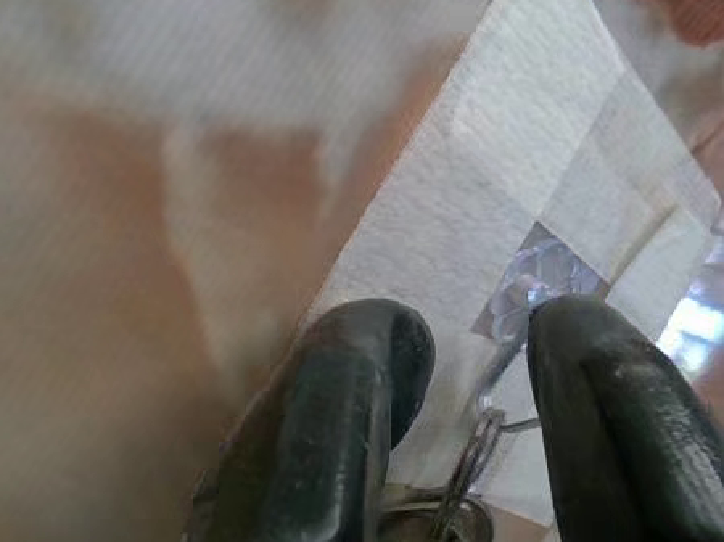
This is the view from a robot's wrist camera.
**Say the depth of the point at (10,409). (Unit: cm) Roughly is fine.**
8 cm

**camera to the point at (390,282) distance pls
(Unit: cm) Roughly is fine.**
11 cm

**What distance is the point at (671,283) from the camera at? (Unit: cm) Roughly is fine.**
16 cm

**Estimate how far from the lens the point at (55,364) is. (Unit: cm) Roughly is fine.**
9 cm

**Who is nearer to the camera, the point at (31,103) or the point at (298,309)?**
The point at (31,103)

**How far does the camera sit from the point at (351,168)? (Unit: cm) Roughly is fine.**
10 cm

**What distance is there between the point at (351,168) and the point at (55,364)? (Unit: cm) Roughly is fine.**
5 cm

